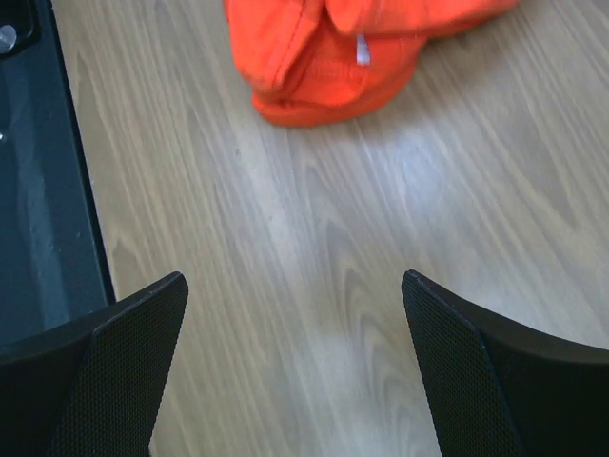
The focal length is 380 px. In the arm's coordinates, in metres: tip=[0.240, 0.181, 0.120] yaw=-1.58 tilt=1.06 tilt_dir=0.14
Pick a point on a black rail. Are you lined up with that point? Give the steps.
Black rail: at (38, 190)
Where the gripper would land if lowered vertically: (339, 285)
Offset right in the picture ≈ -0.278 m
Offset up in the picture ≈ 0.089 m
Picture right, in the arm's axes = (cos(yaw), sin(yaw)) = (cos(-1.58), sin(-1.58)) = (-0.009, -1.000)
Picture up, in the arm's axes = (-sin(yaw), cos(yaw)) = (1.000, -0.009)
Move = offset right * picture right + offset up * picture up = -0.278 * (-0.009, -1.000) + 0.089 * (1.000, -0.009) = (0.092, 0.277) m
New position = tip + move = (0.240, 0.181) + (0.092, 0.277) = (0.332, 0.458) m
Length of the move = sqrt(0.092^2 + 0.277^2) = 0.292 m
Lined up (within 0.02 m)? 0.292 >= 0.02, so no
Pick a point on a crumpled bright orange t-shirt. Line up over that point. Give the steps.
Crumpled bright orange t-shirt: at (352, 48)
Where the gripper would land if lowered vertically: (339, 285)
Offset right in the picture ≈ 0.022 m
Offset up in the picture ≈ 0.134 m
Picture right, in the arm's axes = (cos(yaw), sin(yaw)) = (cos(-1.58), sin(-1.58)) = (-0.009, -1.000)
Picture up, in the arm's axes = (-sin(yaw), cos(yaw)) = (1.000, -0.009)
Move = offset right * picture right + offset up * picture up = 0.022 * (-0.009, -1.000) + 0.134 * (1.000, -0.009) = (0.134, -0.023) m
New position = tip + move = (0.240, 0.181) + (0.134, -0.023) = (0.374, 0.158) m
Length of the move = sqrt(0.134^2 + (-0.023)^2) = 0.136 m
Lined up before the move (within 0.02 m)? 0.136 >= 0.02, so no
